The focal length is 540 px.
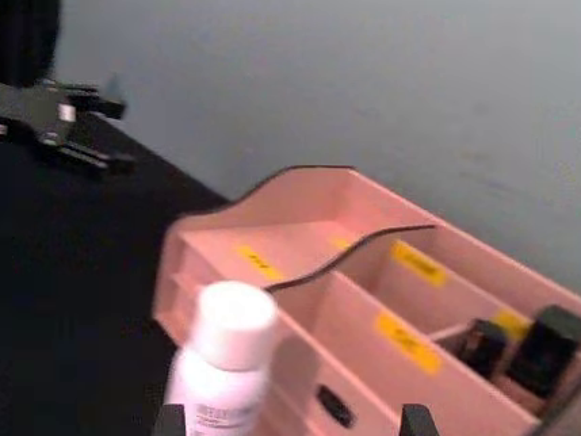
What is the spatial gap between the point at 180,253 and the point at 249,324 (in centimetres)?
21.3

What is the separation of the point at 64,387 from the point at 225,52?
0.498m

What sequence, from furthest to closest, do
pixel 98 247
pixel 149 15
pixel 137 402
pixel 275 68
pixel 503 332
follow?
pixel 149 15, pixel 275 68, pixel 98 247, pixel 137 402, pixel 503 332

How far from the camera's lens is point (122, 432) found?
0.325 meters

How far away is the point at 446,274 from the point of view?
37.6cm

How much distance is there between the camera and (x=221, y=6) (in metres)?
0.706

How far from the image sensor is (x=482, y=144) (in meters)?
0.499

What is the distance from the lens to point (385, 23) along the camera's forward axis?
21.71 inches

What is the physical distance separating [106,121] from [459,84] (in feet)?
2.066

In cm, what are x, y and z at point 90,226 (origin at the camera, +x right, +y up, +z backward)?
(-21.4, -1.0, -56.1)

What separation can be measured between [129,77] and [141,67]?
40 mm

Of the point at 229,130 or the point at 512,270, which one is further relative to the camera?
the point at 229,130

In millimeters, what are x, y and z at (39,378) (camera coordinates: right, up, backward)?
(-170, -109, -348)

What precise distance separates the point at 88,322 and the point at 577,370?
34.3cm

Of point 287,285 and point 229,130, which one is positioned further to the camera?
point 229,130

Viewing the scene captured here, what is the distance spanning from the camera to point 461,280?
36.7cm

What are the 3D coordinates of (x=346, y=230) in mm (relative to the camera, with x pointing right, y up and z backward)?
(52, -13, -512)

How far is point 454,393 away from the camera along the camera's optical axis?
0.305 metres

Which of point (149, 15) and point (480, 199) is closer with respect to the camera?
point (480, 199)

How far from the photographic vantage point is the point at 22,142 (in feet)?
1.399

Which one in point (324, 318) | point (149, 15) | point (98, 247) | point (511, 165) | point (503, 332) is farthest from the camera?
point (149, 15)

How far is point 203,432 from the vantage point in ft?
0.754

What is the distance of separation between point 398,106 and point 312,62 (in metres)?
0.125
